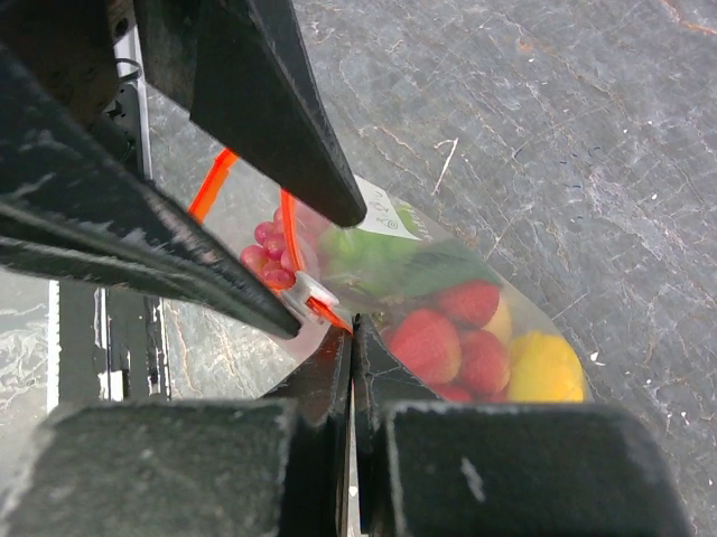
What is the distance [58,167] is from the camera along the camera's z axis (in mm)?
66

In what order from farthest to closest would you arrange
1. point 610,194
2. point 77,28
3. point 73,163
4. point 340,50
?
point 340,50, point 610,194, point 77,28, point 73,163

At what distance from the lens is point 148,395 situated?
1.341 ft

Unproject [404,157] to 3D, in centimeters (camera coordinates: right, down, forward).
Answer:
(4.8, -11.5, 44.5)

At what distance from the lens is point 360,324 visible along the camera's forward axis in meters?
0.13

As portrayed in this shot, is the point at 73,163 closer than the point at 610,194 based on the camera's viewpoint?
Yes

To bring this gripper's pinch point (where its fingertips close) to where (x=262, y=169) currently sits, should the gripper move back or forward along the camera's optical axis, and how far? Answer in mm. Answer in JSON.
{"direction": "back", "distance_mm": 18}

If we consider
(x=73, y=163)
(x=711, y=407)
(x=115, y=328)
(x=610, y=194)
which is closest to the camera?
(x=73, y=163)

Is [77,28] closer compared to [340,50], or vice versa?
[77,28]

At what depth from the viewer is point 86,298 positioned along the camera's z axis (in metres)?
0.45

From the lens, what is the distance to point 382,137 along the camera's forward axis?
45.8 centimetres

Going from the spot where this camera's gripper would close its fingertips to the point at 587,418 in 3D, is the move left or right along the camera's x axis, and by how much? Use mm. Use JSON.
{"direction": "right", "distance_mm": 19}

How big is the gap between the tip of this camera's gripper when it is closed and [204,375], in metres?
0.30

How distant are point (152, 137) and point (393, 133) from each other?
287 millimetres

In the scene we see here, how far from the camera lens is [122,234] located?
76mm

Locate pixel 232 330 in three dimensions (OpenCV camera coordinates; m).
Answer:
(-0.119, 0.058, 0.415)

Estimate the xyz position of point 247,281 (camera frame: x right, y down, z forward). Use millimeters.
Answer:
(-26, 3, 102)

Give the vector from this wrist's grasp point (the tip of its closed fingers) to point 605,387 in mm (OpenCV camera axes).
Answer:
(198, 77, 195)

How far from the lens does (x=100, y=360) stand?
426 mm

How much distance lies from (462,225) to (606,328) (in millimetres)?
150

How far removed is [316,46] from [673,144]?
1.284ft

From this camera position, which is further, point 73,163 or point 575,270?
point 575,270

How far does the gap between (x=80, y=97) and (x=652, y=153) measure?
0.45m

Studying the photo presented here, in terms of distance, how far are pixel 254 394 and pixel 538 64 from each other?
43.7 centimetres

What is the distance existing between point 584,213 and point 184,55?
1.247 ft

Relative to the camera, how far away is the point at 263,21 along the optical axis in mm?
91

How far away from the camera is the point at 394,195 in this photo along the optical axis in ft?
1.41
